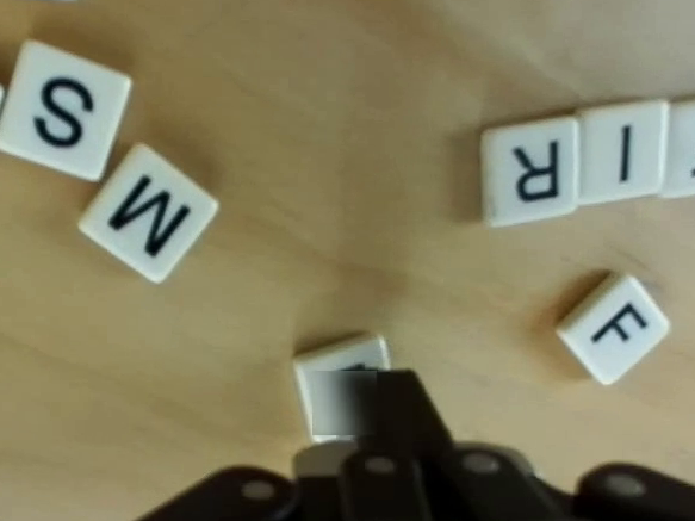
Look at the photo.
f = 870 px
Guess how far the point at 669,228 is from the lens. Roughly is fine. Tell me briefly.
Depth: 195 mm.
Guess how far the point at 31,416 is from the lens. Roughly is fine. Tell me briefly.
Depth: 160 mm.
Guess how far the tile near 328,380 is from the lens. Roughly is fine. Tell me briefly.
Depth: 175 mm.
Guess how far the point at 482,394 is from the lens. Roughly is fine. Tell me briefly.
Depth: 192 mm.
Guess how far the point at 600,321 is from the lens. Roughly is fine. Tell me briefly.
Depth: 192 mm.
